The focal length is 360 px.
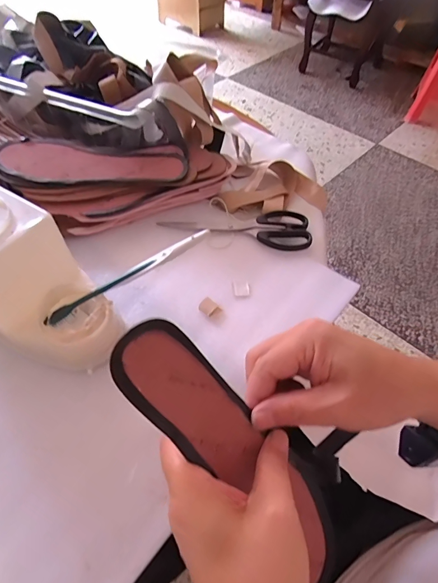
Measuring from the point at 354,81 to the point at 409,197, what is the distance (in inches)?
39.67

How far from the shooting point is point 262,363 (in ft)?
0.852

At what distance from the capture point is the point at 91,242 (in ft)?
1.524

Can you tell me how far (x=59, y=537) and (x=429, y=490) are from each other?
13.78 inches

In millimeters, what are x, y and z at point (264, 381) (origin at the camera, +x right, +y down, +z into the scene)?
(33, 65, 255)

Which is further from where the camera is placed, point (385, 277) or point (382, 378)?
point (385, 277)

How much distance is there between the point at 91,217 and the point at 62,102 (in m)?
0.174

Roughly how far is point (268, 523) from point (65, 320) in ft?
0.862

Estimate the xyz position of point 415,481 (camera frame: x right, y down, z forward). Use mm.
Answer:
(202, 196, 369)

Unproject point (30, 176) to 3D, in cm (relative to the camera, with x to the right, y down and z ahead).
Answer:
(-24.1, -14.7, 45.4)

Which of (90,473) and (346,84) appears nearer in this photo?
(90,473)

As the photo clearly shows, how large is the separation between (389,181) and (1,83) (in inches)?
62.38

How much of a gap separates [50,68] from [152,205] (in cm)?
31.3

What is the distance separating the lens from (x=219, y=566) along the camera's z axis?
0.190m

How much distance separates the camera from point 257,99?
206.1 cm

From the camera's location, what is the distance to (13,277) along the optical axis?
1.031 feet

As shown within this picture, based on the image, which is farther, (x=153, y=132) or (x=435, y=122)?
(x=435, y=122)

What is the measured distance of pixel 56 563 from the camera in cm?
26.6

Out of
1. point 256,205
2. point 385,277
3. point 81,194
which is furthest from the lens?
point 385,277

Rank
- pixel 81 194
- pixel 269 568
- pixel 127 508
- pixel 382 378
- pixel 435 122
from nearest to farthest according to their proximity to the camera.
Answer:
pixel 269 568
pixel 382 378
pixel 127 508
pixel 81 194
pixel 435 122

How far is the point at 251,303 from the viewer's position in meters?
0.408

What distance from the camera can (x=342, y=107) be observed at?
6.557 feet

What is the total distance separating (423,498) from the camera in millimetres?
362
